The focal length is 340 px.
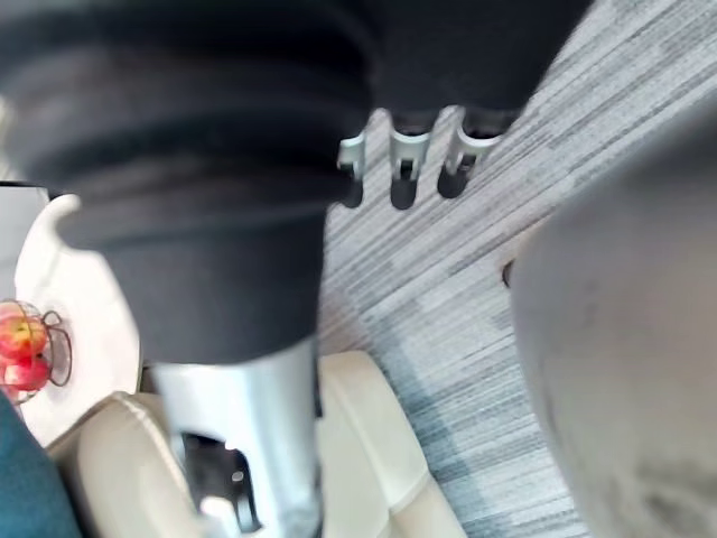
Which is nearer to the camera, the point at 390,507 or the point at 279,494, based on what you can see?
the point at 279,494

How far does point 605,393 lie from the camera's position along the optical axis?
0.112 m

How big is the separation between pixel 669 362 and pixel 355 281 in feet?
1.942

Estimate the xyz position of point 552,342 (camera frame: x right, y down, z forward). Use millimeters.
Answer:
(82, 24, 136)

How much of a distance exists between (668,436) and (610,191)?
0.289 feet

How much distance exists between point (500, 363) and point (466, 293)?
0.415ft

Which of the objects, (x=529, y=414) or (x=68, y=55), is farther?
(x=529, y=414)

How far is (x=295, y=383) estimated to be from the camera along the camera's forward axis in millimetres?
64

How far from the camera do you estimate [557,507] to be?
1.656 ft

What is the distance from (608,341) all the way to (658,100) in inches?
22.31

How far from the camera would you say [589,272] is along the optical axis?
124 mm

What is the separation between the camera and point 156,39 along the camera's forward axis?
0.037 metres

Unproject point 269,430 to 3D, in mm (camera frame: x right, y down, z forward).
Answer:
(-15, 28, 63)

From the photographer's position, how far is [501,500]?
54.1cm

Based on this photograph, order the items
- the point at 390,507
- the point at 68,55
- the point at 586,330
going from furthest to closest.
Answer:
the point at 390,507, the point at 586,330, the point at 68,55

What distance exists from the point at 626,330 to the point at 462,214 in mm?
509

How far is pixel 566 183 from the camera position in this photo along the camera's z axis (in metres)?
0.514

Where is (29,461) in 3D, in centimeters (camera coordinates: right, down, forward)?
(-21.3, 11.8, 21.7)

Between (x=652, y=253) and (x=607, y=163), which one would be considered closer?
(x=652, y=253)

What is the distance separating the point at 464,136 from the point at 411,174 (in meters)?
0.054

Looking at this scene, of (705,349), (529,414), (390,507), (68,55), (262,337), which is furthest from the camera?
(529,414)

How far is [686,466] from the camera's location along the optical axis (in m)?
0.091

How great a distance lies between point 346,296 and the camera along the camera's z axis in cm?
69.0
